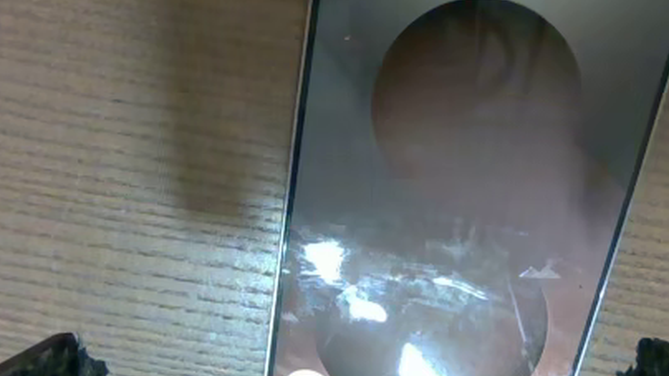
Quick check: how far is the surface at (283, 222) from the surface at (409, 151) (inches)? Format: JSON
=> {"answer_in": 1.4}
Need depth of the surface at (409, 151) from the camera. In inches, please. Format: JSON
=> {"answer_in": 4.7}
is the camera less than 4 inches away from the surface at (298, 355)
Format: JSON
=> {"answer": false}
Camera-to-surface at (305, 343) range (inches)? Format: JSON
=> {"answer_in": 5.3}
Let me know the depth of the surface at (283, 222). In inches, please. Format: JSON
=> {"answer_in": 5.1}
